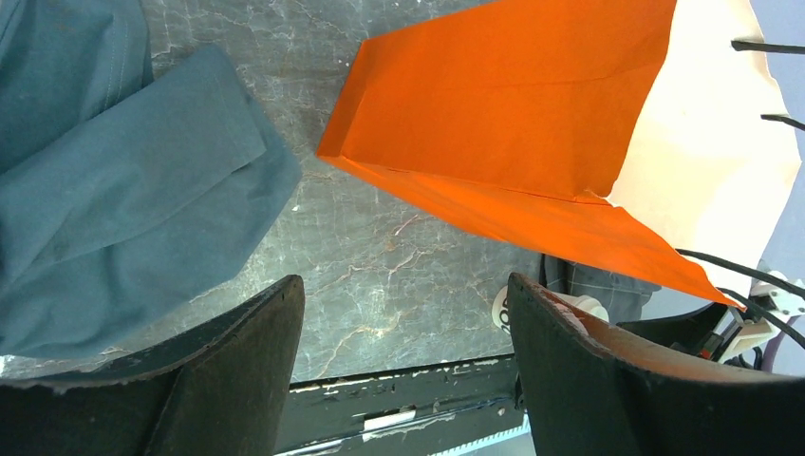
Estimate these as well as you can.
The orange bag @ (493, 104): nearer than 260 mm to the end effector's fingertips? -> Yes
